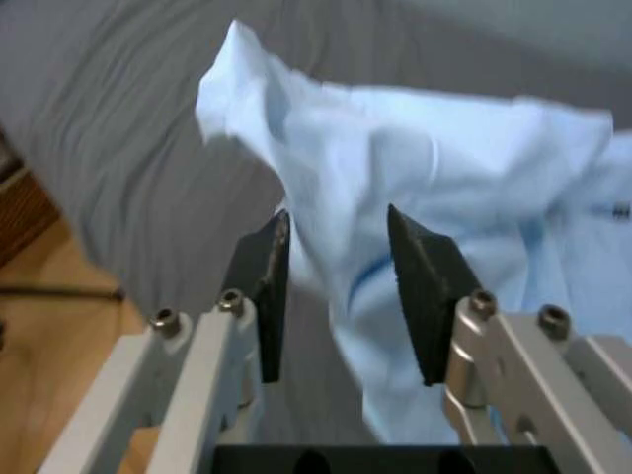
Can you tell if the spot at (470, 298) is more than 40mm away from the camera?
Yes.
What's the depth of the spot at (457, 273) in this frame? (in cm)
Approx. 10.0cm.
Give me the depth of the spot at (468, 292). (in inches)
Approx. 3.7in.
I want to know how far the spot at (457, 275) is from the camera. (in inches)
Approx. 3.9in.
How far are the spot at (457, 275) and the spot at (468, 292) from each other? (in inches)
Approx. 0.3in.
